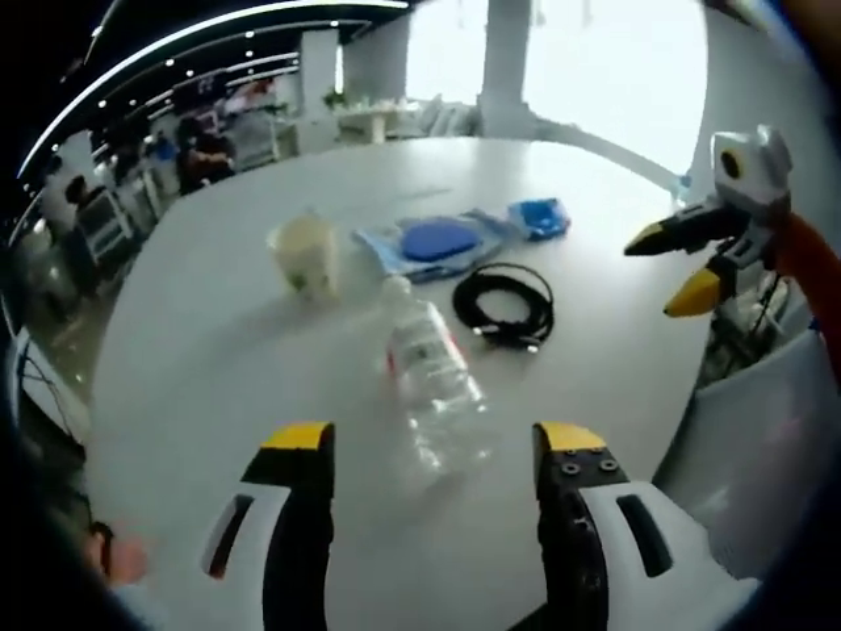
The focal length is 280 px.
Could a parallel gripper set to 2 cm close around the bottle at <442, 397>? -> No
